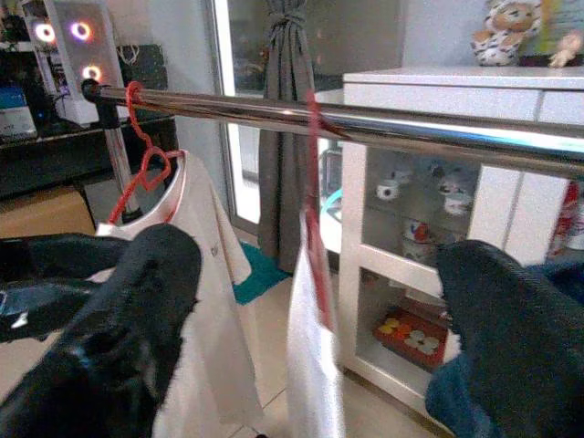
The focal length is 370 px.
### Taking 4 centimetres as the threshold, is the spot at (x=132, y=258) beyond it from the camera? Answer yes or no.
yes

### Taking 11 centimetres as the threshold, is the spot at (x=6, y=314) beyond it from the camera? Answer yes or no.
yes

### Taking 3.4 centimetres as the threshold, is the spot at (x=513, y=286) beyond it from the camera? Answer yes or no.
yes

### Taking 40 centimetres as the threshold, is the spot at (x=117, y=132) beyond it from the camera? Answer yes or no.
yes

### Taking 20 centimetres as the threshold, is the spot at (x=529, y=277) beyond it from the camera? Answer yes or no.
no

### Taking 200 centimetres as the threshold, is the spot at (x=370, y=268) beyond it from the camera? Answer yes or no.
no

